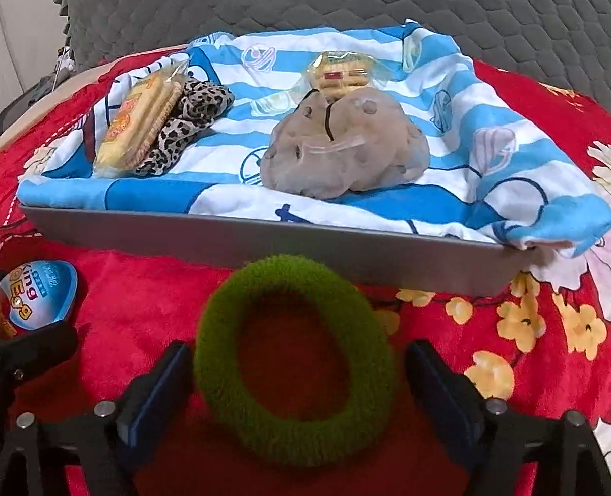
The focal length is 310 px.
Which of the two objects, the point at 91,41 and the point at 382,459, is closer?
the point at 382,459

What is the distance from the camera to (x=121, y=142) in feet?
0.54

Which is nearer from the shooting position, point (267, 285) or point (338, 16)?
point (267, 285)

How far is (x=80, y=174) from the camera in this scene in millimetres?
192

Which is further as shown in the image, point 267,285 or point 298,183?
point 298,183

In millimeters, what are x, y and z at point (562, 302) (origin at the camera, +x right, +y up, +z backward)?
(120, -24, -106)

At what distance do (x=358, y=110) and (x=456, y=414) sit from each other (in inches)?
5.44

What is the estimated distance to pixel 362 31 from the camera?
245mm

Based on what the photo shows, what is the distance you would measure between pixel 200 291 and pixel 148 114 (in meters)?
0.13

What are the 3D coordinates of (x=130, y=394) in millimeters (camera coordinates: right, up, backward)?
(-51, -42, -72)

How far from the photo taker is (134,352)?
0.11 metres

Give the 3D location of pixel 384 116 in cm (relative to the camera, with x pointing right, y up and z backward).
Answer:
(3.9, 6.6, -14.2)

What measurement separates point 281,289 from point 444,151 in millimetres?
148

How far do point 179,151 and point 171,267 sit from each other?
10.1 cm

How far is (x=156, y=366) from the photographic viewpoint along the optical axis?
0.09 meters

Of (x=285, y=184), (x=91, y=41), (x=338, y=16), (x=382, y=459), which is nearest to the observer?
(x=382, y=459)

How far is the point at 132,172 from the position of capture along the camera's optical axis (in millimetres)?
181

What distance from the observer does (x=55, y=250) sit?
15.8cm

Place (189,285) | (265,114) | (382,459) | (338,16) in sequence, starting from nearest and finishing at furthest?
(382,459) < (189,285) < (265,114) < (338,16)

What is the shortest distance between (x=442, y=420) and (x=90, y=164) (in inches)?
10.87

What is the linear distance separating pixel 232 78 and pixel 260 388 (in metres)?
0.28

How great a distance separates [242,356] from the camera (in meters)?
0.11

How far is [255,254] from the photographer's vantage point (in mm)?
131
